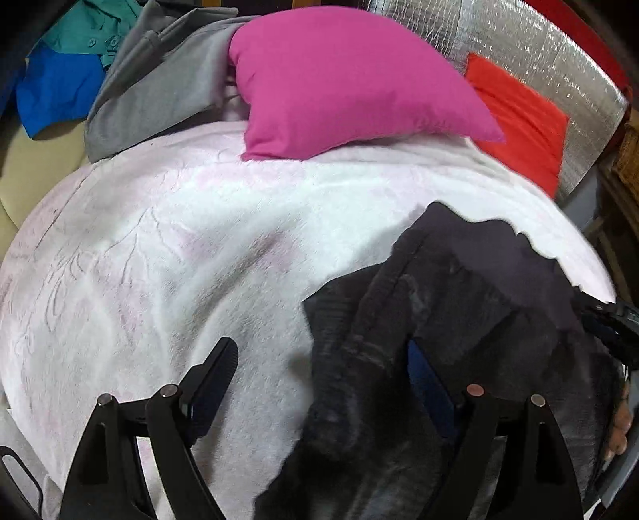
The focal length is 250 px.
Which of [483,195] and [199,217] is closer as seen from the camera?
[199,217]

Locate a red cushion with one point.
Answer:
(518,116)

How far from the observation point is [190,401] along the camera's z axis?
64 millimetres

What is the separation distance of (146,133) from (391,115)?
36.3 centimetres

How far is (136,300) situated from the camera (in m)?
0.156

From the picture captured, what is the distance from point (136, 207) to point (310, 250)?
0.201 meters

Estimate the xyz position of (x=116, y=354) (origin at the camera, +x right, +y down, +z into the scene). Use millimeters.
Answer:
(-151, 60, 129)

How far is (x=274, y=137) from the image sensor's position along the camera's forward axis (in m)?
0.255

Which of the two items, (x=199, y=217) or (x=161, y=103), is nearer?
(x=199, y=217)

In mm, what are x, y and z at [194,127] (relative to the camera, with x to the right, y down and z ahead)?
(-203, -238, 309)

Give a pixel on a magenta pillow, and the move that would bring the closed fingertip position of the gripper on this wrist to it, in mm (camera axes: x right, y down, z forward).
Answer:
[343, 76], offset (30, -275, 95)

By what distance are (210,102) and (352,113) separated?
21.4cm

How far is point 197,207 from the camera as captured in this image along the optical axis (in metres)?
0.214

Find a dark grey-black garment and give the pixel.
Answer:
(459, 340)

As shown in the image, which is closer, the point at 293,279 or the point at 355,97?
the point at 293,279

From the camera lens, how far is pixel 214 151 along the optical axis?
0.272 metres

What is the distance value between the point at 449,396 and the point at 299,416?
99 mm

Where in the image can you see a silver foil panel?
(538,44)

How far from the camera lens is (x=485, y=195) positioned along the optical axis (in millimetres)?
324

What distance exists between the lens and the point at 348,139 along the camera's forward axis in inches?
10.62

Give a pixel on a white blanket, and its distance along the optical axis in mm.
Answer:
(180, 260), 180 mm

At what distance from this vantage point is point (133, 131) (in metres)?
0.256
